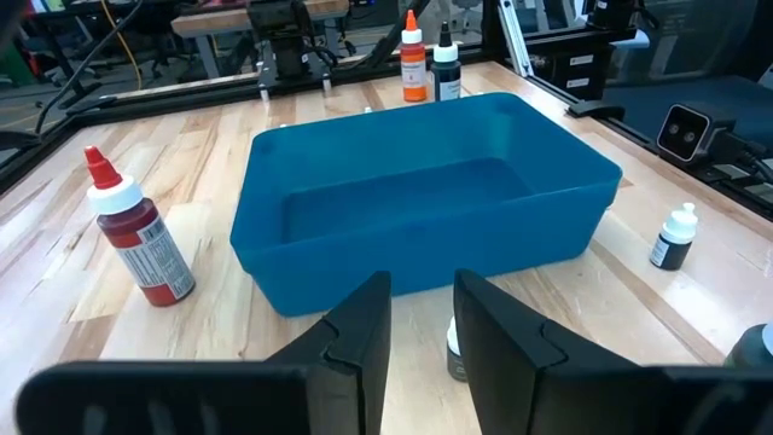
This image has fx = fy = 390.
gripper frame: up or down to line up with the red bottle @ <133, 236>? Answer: down
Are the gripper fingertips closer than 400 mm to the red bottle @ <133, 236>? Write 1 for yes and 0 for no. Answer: 1
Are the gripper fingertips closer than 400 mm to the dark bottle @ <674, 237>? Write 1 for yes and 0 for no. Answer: 1
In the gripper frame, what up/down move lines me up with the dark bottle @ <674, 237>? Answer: down 42 mm
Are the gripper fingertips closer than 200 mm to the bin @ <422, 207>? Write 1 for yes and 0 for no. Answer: 0
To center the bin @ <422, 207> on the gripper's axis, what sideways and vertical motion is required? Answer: right 19 mm and down 56 mm
